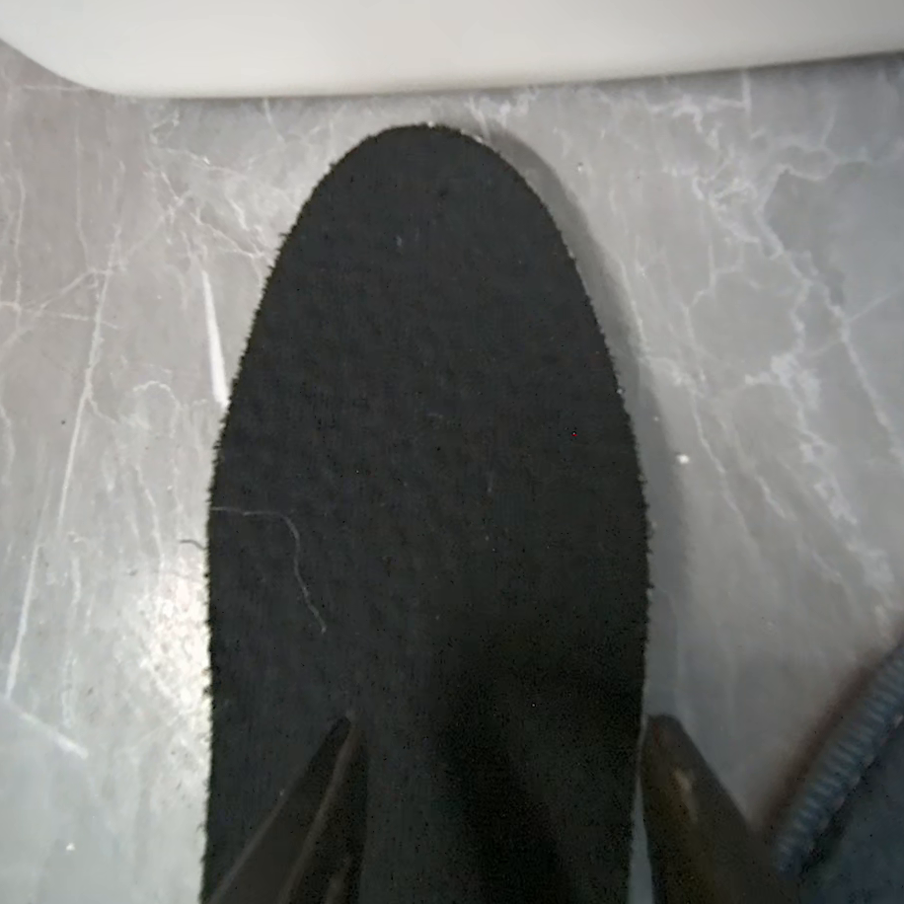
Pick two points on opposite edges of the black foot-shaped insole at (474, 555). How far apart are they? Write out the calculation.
True span ≈ 8.2 cm
Opposite edges: (209, 553), (645, 557)
Span in the image = √((645 − 209)² + (557 − 553)²) = 436 px
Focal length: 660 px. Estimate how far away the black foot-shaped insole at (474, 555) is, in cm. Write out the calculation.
Distance from the camera = focal length × true span ÷ span in the image = 660 × 8.2 ÷ 436 = 12.4 cm
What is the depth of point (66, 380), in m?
0.14
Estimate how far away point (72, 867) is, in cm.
12.5
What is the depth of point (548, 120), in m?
0.14
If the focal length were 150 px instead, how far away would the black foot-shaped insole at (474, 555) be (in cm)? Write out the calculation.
Distance from the camera = focal length × true span ÷ span in the image = 150 × 8.2 ÷ 436 = 2.8 cm
